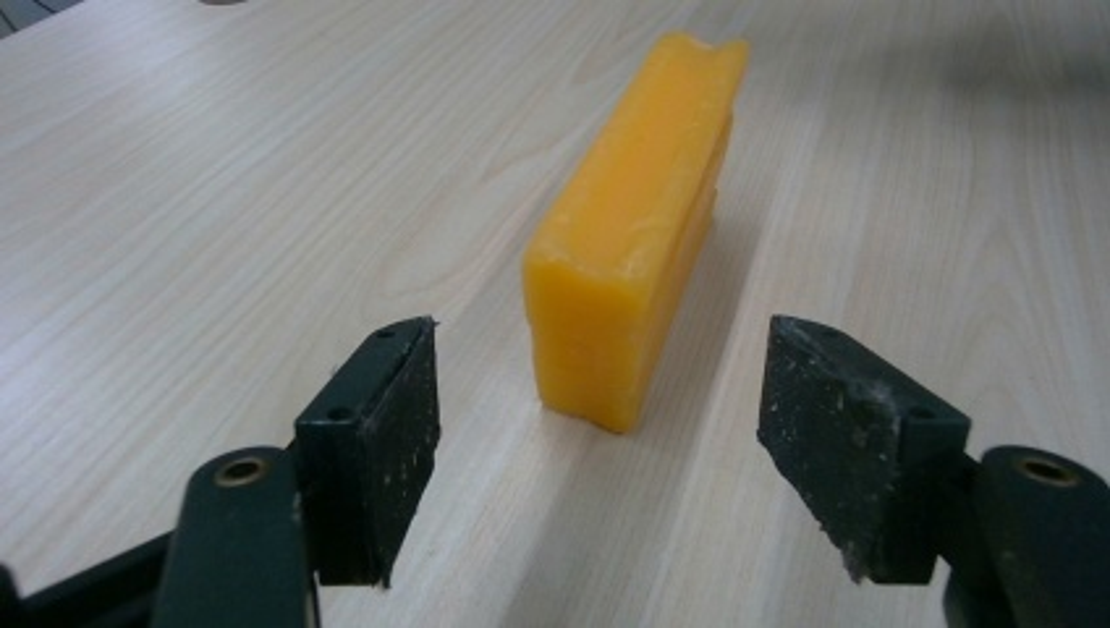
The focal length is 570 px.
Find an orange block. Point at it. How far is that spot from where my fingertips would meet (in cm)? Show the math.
Where the fingertips would meet: pixel (603, 352), depth ≈ 11.4 cm
Orange block: pixel (629, 242), depth ≈ 12.8 cm
Forward = object depth - fingertip depth = 12.8 - 11.4 = 1.4 cm
Right of the fingertips ≈ 0.7 cm
Down from the fingertips ≈ -2.4 cm
Total distance = √(forward² + right² + down²) = √(1.4² + 0.7² + (-2.4)²) = 2.9 cm
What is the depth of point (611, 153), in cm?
14.7
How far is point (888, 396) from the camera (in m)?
0.071
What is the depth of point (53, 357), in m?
0.192
